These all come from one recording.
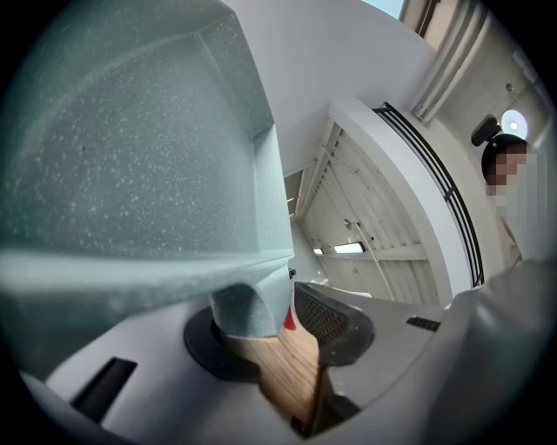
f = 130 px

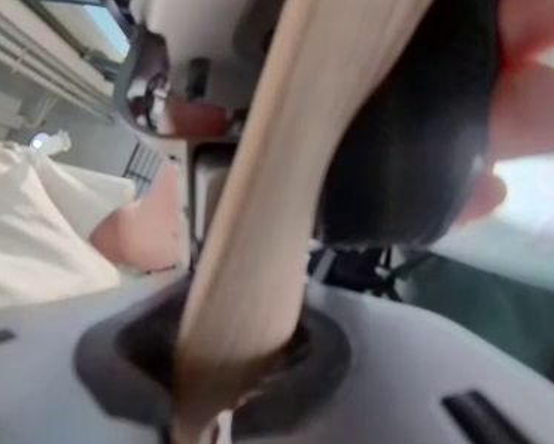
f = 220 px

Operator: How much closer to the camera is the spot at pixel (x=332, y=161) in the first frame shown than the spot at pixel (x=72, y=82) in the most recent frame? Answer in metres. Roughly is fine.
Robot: 0.4 metres.
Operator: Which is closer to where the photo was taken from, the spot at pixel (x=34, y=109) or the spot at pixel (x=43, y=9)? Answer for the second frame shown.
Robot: The spot at pixel (x=43, y=9).
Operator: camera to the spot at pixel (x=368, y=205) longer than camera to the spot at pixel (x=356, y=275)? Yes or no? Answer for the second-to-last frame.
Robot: No.
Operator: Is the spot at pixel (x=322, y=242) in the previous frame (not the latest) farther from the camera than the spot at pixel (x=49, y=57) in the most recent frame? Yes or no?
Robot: Yes.
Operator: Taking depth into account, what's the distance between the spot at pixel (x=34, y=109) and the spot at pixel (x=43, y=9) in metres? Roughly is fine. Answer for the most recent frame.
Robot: 2.3 metres.
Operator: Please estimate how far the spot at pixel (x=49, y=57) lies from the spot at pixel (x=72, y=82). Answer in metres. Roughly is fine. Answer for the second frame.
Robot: 0.9 metres.
